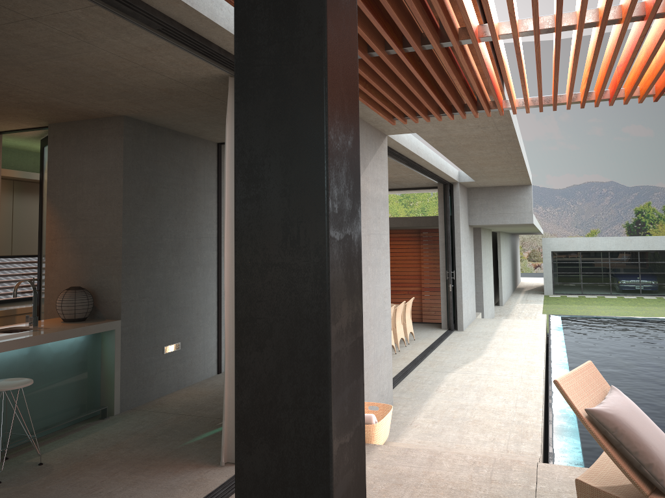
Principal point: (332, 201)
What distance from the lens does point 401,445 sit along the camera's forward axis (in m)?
5.09

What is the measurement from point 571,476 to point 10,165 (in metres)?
7.35

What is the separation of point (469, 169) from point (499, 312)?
11575 mm

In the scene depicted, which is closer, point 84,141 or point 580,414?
point 580,414

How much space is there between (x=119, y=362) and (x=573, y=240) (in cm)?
2597

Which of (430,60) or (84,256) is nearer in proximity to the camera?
(430,60)

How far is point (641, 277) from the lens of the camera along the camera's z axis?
26674 millimetres

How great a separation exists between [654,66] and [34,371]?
5.45 m

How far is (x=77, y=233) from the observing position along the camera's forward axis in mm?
5922

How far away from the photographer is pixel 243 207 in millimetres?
693

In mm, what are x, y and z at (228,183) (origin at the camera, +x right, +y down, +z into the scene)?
(-805, -132, 4430)

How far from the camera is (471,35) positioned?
3.18 metres

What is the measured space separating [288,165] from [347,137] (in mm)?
93

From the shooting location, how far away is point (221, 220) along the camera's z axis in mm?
7475

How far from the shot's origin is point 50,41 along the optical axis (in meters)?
3.70

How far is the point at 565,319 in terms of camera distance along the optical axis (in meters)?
14.2

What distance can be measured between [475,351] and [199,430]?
250 inches

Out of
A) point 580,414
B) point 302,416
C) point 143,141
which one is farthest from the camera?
point 143,141

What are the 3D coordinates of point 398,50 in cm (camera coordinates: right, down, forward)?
(39, -89, 341)

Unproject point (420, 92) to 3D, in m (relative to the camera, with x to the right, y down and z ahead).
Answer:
(0.69, -0.85, 4.49)

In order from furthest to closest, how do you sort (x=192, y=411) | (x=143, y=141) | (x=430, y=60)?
(x=143, y=141)
(x=192, y=411)
(x=430, y=60)

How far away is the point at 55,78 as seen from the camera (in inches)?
177

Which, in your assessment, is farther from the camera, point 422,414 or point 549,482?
point 422,414
